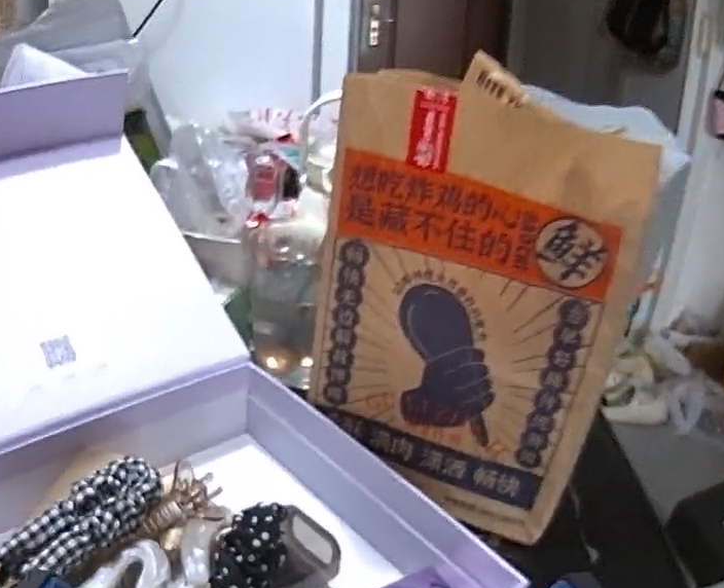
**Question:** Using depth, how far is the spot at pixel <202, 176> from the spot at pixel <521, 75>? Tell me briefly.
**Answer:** Looks like 132 inches.

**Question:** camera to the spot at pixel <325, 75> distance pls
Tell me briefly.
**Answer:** 39 inches.

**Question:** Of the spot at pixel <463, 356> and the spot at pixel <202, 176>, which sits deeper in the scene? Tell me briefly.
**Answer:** The spot at pixel <202, 176>, it's more distant.

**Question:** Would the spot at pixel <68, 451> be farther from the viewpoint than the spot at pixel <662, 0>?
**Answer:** No

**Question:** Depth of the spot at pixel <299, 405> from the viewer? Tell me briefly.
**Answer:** Estimated at 14 inches.

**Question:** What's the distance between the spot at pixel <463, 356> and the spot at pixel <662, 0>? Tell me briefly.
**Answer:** Somewhere around 81 inches.

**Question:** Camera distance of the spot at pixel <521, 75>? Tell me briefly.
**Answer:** About 136 inches.

